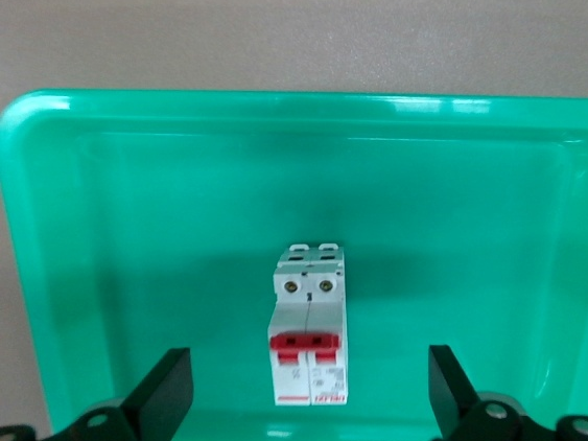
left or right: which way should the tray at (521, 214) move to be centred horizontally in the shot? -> Left.
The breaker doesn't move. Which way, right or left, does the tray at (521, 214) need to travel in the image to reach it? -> Left.
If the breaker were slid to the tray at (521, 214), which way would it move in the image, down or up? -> Up.
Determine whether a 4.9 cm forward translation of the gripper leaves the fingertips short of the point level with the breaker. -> No.
